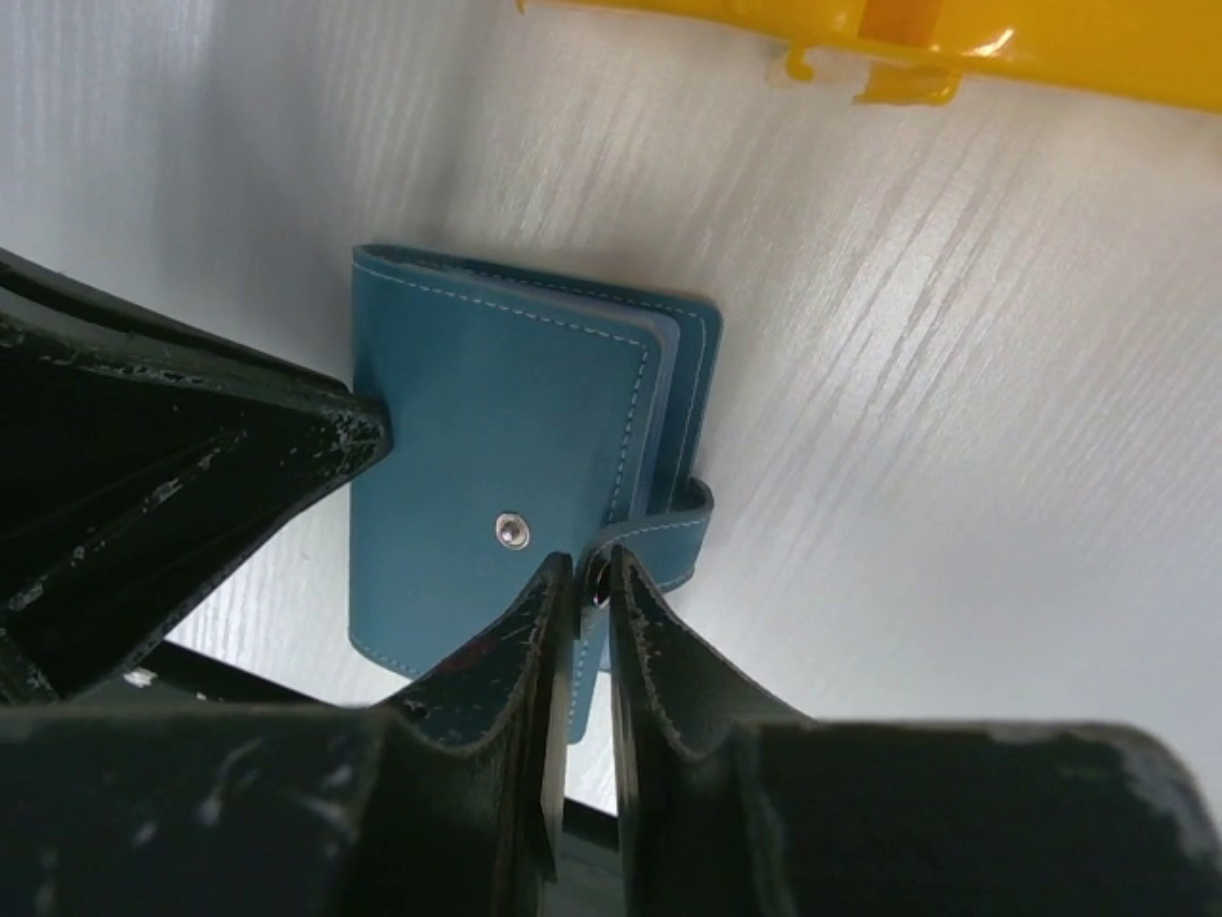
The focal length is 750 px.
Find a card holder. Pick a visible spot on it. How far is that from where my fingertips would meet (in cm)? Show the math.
Where the fingertips would meet: pixel (592, 566), depth ≈ 14.9 cm
Card holder: pixel (545, 396), depth ≈ 15.1 cm
Ahead = object depth − fingertip depth = 15.1 − 14.9 = 0.2 cm
Right of the fingertips ≈ -1.0 cm
Down from the fingertips ≈ -3.4 cm
Distance = √(ahead² + right² + down²) = √(0.2² + (-1.0)² + (-3.4)²) = 3.5 cm
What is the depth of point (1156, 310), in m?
0.15
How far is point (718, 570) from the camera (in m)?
0.19
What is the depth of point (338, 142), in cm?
16.0
